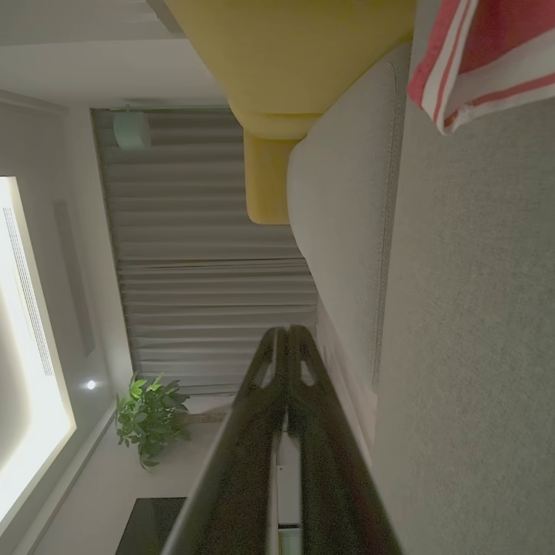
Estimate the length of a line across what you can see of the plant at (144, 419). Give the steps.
Physical size ~ 67.2 cm
Endpoints: (119, 440), (179, 393)
Size in pixels = sqrt((179 - 119)**2 + (440 - 393)**2) = 76 px
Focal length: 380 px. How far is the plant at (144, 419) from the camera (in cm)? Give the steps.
Distance from the camera = focal length * physical size / size in pixels = 380 * 67.2 / 76 = 336.0 cm
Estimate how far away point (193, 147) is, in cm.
335.5
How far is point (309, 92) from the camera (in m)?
0.98
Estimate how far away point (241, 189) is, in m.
3.48
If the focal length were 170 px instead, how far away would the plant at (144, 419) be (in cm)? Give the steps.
Distance from the camera = focal length * physical size / size in pixels = 170 * 67.2 / 76 = 150.3 cm
